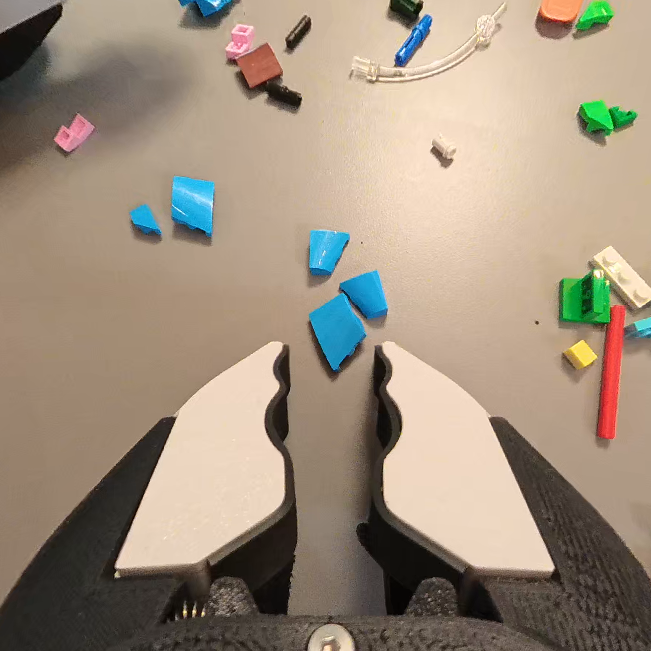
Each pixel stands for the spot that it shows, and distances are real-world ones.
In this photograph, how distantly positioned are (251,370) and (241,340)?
49 millimetres

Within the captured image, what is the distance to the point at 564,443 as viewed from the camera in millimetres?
133

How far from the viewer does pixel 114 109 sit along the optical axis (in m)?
0.200

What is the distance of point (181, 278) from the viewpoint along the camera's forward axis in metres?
0.169

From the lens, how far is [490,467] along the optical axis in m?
0.077

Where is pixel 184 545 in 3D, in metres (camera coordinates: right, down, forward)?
(-0.023, 0.037, 0.063)

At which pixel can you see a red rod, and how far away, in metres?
[609,370], 0.135 metres

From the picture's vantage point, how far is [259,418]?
0.092 metres

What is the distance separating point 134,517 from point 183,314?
0.105m

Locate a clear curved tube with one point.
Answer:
[435,69]

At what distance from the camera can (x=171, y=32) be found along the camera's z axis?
8.26 inches

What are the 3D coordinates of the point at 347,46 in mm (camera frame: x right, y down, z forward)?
(10, -122, 196)

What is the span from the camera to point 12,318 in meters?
0.171

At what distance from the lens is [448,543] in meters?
0.062
